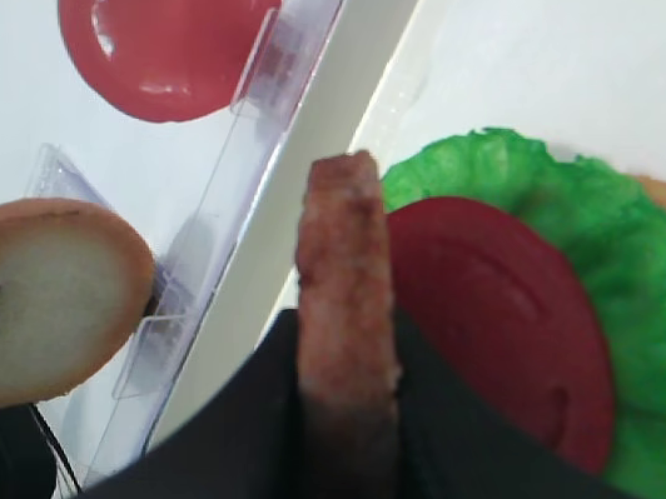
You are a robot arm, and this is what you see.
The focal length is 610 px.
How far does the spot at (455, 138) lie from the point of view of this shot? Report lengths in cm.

~16.9 centimetres

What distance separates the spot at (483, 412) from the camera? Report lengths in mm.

~82 millimetres

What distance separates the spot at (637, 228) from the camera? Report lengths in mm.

~137 millimetres

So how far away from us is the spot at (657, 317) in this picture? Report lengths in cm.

~13.3 centimetres

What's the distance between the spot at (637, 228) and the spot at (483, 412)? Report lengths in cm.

~7.8 centimetres

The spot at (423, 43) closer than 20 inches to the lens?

Yes

